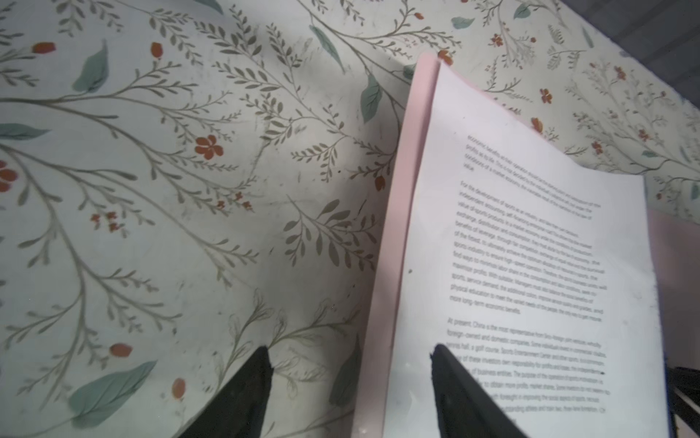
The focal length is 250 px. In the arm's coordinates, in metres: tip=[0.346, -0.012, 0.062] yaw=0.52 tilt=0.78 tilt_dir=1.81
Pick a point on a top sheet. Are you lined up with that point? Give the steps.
Top sheet: at (531, 227)
Spot straight below the gripper: (324, 339)
Gap right in the picture ≈ 0.151 m
Gap up in the picture ≈ 0.067 m
Picture right, in the arm's axes = (cos(yaw), sin(yaw)) = (cos(0.52), sin(0.52)) = (0.868, 0.497)
Picture up, in the arm's axes = (-sin(yaw), cos(yaw)) = (-0.497, 0.868)
Move = gap right × picture right + gap up × picture up = 0.151 × (0.868, 0.497) + 0.067 × (-0.497, 0.868) = (0.098, 0.133) m
Target = tip + move = (0.346, -0.012) + (0.098, 0.133) = (0.444, 0.121) m
Distance to move = √(0.098² + 0.133²) = 0.165 m
Lined up (within 0.02 m)? 0.165 ≥ 0.02, so no
